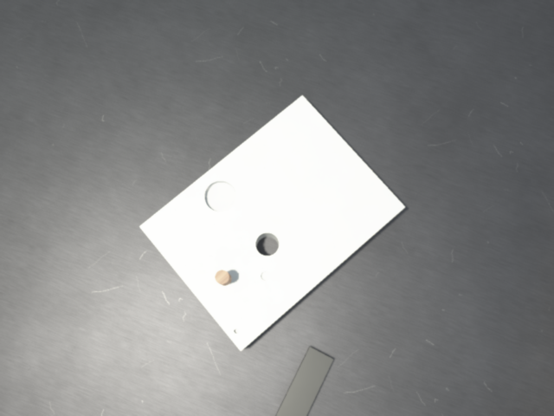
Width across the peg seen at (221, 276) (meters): 0.013
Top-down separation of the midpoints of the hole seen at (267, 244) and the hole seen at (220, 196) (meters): 0.067
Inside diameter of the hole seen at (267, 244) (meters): 0.023
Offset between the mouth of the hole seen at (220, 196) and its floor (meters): 0.009
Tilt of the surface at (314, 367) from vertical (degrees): 90
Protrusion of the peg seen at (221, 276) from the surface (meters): 0.029
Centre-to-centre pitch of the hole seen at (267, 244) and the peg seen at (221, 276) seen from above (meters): 0.053
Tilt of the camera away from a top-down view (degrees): 12
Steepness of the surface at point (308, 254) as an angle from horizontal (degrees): 0
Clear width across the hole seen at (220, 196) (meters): 0.032
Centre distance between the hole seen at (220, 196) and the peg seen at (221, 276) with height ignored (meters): 0.082
